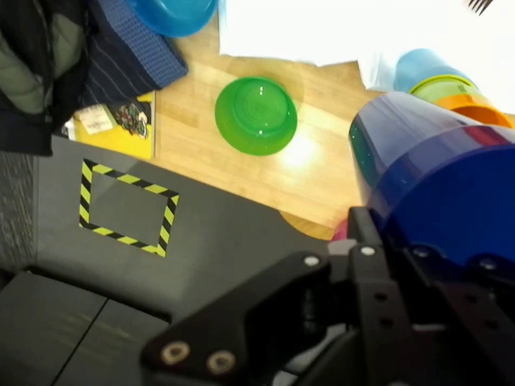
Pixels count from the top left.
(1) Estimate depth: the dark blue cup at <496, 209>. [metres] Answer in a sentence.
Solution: The distance between the lens and the dark blue cup at <496, 209> is 0.195 m.
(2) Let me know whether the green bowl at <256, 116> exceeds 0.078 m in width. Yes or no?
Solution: yes
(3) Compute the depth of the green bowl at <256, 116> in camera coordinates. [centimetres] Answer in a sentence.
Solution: The green bowl at <256, 116> lies at roughly 60.4 cm from the camera.
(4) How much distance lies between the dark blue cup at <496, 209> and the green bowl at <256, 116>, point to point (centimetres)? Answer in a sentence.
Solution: The segment joining the dark blue cup at <496, 209> and the green bowl at <256, 116> has a length of 46.0 cm.
